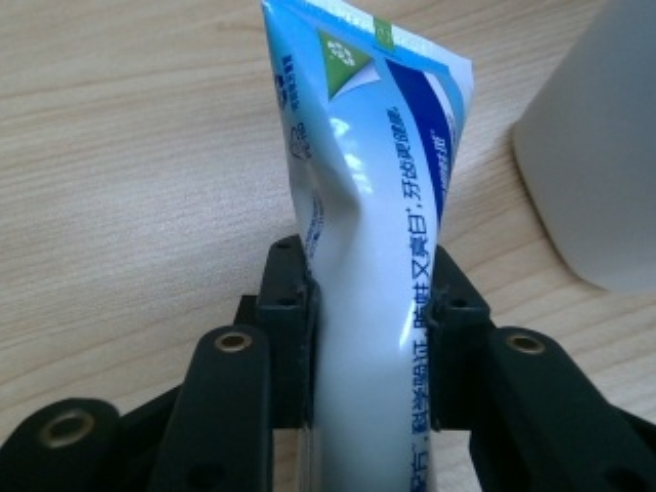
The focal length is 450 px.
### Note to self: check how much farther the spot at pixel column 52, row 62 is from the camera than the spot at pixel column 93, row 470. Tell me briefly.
It's 10.4 cm deeper.

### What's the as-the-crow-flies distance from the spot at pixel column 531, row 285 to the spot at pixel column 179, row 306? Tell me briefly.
Around 11.0 cm.

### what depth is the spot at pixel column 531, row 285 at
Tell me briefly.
Its depth is about 14.1 cm.

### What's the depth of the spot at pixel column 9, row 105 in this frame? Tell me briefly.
Around 14.9 cm.

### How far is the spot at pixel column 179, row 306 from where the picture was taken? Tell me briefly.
The camera is 13.5 cm from the spot at pixel column 179, row 306.

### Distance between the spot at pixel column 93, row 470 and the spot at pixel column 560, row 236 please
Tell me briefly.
roughly 13.3 cm

